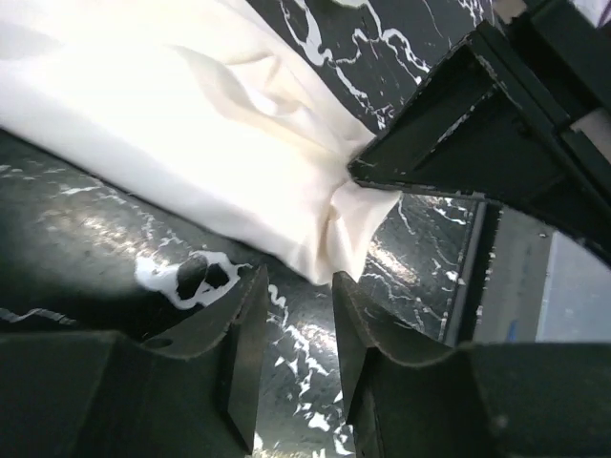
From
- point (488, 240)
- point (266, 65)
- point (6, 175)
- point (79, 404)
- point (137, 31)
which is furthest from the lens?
point (488, 240)

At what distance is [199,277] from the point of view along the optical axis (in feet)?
0.469

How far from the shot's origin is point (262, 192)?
155 millimetres

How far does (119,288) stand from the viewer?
125 millimetres

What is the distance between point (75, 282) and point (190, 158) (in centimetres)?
5.6

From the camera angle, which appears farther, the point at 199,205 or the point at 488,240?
the point at 488,240

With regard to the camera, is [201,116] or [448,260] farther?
[448,260]

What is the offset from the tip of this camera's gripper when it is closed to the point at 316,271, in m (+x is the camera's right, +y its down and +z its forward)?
(0.006, -0.001, 0.028)

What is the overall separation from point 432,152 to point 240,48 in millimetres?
91

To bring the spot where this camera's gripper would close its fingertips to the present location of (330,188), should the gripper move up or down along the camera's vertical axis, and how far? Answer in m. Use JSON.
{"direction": "up", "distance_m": 0.041}

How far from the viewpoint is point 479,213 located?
11.70 inches

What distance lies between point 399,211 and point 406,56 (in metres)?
0.100

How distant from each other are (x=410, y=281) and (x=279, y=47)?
15.3cm

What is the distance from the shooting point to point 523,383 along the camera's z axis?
0.034 meters

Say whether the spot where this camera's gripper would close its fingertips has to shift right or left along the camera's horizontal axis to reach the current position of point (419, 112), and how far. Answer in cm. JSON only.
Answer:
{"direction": "right", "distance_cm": 5.0}

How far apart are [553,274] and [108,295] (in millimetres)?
424

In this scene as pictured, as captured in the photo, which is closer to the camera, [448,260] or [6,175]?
[6,175]

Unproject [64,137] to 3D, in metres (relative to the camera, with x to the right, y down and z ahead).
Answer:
(-0.074, -0.029, 0.112)

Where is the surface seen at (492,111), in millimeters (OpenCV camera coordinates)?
(70, -46, 140)

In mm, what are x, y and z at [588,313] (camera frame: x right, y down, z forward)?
(368, 106, 480)

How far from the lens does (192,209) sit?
13.5cm

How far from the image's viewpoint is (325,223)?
17.8 cm

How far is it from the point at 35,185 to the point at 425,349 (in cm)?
11.7

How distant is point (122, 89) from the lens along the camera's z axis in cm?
12.1

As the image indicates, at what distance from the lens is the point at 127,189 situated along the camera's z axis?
12.5 centimetres

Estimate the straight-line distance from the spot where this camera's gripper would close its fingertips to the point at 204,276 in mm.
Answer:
38

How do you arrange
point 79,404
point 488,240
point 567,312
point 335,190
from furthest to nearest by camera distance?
point 567,312
point 488,240
point 335,190
point 79,404
